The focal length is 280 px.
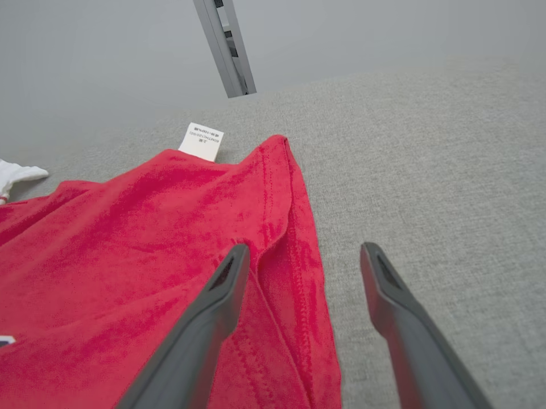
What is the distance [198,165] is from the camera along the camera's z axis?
19.3 cm

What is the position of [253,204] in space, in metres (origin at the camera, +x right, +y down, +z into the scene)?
(-0.011, 0.000, 0.165)

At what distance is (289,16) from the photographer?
51.8cm

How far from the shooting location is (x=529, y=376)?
3.59 inches

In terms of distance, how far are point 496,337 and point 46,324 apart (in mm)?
206

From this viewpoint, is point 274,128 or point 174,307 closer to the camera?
point 174,307

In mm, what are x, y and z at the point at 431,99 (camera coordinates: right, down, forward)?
(146, -98, 245)

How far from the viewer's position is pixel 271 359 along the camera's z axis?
110 mm

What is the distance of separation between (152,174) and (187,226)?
0.157ft

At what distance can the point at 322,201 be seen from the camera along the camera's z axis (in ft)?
0.562

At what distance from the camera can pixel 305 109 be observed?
27.6 centimetres

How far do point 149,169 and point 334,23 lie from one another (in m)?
0.503

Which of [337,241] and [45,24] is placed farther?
[45,24]

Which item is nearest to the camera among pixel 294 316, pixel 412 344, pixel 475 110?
pixel 412 344

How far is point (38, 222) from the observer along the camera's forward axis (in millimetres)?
191

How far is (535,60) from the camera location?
0.916ft

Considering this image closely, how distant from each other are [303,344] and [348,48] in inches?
23.15

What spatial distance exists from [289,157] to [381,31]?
0.494 metres

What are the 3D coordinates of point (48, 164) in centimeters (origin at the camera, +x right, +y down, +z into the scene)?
(-23.4, -4.2, 31.0)

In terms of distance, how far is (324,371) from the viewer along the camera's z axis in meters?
0.105

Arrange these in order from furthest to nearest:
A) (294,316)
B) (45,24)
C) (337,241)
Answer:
1. (45,24)
2. (337,241)
3. (294,316)

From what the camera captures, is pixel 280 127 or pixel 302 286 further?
pixel 280 127

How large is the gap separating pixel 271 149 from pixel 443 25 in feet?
1.828
